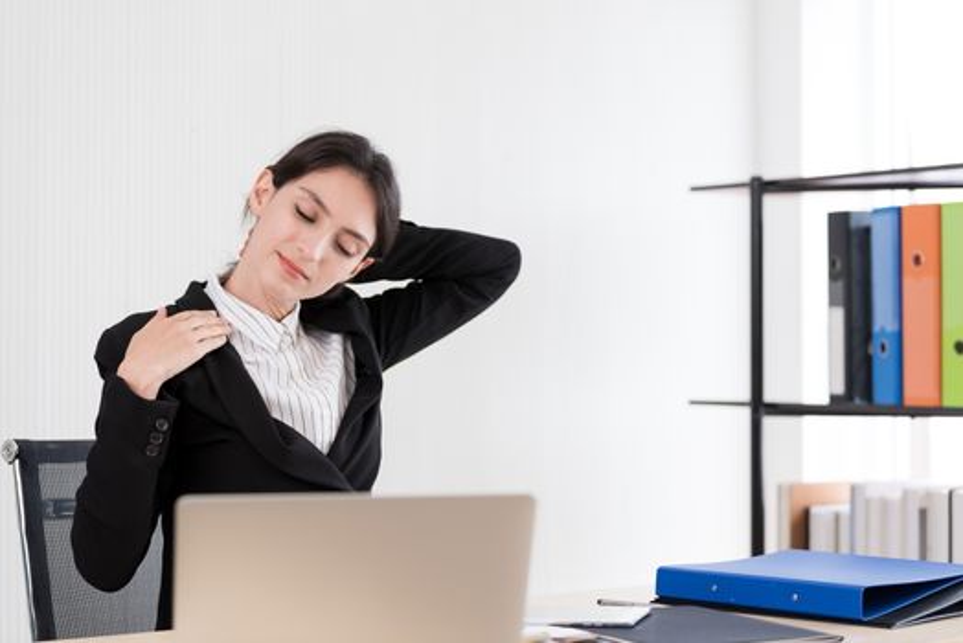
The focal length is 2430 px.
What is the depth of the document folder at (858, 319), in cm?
376.3
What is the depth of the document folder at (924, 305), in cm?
369.1
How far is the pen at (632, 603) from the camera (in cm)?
291.1
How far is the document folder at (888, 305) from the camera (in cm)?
373.1
